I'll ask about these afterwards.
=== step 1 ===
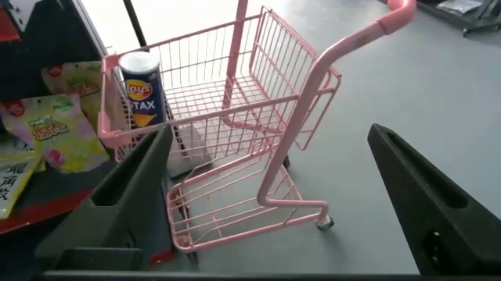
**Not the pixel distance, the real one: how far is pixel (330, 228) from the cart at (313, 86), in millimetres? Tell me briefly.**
About 813 mm.

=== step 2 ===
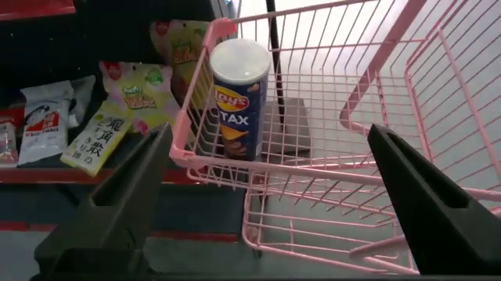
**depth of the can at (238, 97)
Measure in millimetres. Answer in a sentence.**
The camera is 305 mm from the can at (238, 97).

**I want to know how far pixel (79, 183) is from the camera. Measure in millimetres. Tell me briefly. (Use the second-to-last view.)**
643 mm, roughly.

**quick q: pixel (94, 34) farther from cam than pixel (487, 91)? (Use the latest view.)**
no

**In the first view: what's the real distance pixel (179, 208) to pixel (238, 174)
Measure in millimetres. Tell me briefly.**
Around 320 mm.

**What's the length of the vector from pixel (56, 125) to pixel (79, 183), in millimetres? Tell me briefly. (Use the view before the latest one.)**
Close to 153 mm.

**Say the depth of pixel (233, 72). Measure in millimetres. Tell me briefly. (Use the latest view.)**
Close to 281 mm.

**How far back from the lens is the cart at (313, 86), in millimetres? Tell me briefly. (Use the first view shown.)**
Maybe 455 mm.

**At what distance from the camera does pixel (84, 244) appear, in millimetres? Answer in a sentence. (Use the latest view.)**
Pixel (84, 244) sits about 62 mm away.

